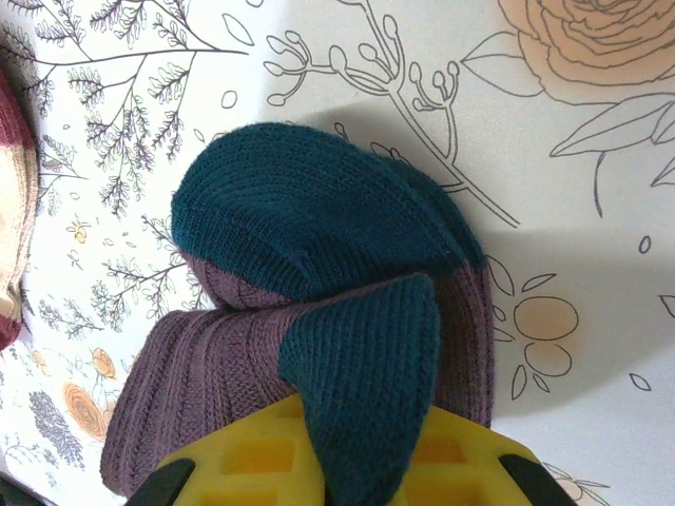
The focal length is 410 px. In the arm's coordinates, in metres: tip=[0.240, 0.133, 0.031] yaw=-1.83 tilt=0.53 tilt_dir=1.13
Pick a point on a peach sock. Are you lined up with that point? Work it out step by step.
Peach sock: at (13, 179)
Spot straight below the gripper: (388, 355)
Gap right in the picture ~ -0.158 m
Gap up in the picture ~ 0.040 m
Picture right, in the arm's axes = (cos(yaw), sin(yaw)) = (cos(-1.83), sin(-1.83)) = (-0.256, -0.967)
Picture up, in the arm's axes = (-sin(yaw), cos(yaw)) = (0.967, -0.256)
Move = gap right * picture right + gap up * picture up = -0.158 * (-0.256, -0.967) + 0.040 * (0.967, -0.256) = (0.079, 0.143) m
Target = tip + move = (0.240, 0.133) + (0.079, 0.143) = (0.319, 0.276) m
Distance to move = sqrt(0.079**2 + 0.143**2) = 0.163 m
Lined up (within 0.02 m)? 0.163 >= 0.02, so no
